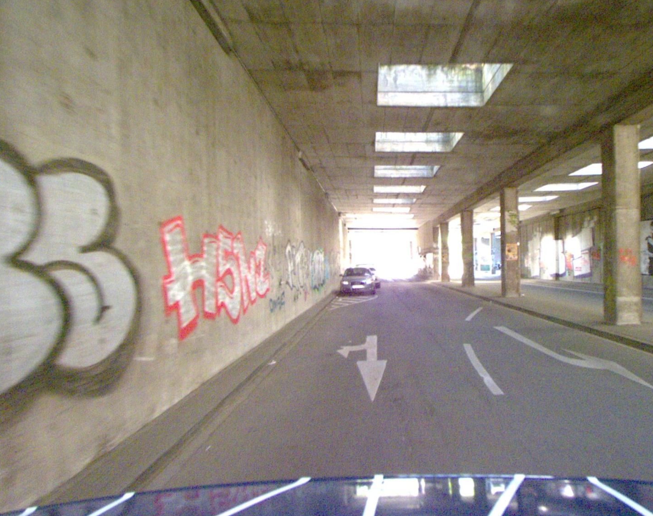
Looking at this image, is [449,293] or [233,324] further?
[449,293]

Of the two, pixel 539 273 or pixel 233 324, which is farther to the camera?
pixel 539 273

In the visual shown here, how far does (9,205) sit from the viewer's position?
9.04 ft

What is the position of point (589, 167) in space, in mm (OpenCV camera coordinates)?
(9290, -3194, 13605)

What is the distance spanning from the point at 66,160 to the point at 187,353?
2.57m

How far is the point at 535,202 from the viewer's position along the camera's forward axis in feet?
74.8

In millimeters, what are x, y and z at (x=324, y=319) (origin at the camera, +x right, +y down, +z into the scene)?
(21, 1867, 12577)

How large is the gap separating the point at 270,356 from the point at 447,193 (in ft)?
46.7

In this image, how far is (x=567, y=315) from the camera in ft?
33.9

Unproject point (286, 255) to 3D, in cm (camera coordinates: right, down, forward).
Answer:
(-94, -6, 1073)

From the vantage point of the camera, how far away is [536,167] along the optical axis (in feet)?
38.6

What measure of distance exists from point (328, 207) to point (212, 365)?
15913 millimetres

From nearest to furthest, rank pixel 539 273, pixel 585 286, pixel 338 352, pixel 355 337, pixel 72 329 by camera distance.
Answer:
pixel 72 329 < pixel 338 352 < pixel 355 337 < pixel 585 286 < pixel 539 273

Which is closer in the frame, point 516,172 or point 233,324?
point 233,324

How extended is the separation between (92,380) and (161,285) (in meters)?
1.27

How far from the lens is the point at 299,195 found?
12.8 meters

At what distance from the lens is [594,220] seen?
23.2m

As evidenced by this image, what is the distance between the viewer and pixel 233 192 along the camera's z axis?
6.88m

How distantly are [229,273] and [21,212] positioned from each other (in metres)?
3.75

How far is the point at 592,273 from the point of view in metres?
23.5

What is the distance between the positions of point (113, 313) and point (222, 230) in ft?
9.10

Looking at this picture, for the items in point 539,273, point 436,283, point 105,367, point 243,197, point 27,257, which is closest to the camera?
point 27,257

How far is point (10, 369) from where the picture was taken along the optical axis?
273cm
